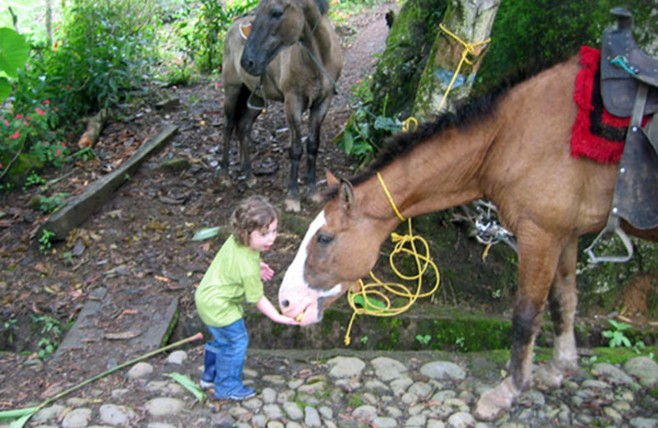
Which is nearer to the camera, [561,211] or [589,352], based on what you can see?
[561,211]

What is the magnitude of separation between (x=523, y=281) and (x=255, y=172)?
4.15 meters

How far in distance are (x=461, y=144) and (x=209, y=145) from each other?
194 inches

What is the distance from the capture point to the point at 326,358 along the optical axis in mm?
4098

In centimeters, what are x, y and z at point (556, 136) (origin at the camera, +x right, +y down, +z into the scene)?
(124, -42, 316)

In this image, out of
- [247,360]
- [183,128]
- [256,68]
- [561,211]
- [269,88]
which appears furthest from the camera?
[183,128]

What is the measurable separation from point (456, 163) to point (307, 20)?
2.88m

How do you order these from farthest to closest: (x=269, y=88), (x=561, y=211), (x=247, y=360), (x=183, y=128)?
(x=183, y=128) → (x=269, y=88) → (x=247, y=360) → (x=561, y=211)

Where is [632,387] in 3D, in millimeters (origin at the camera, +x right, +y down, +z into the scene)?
(1980, 1131, 3783)

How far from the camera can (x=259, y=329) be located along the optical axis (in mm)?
4348

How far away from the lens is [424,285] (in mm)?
4668

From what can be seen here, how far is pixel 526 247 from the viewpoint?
3.26 m

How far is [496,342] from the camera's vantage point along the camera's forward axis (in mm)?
4281

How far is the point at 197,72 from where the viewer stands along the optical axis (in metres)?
10.1

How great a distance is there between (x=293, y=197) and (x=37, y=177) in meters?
2.99

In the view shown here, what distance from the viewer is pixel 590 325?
14.4 ft

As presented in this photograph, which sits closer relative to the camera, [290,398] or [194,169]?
[290,398]

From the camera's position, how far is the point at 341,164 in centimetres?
664

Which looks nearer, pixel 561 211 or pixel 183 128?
pixel 561 211

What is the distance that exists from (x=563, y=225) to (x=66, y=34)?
7692mm

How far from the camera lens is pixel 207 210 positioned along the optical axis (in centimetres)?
612

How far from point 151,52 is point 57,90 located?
9.59 feet

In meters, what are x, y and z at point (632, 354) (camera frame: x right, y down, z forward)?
(2.15, 1.00, 4.11)
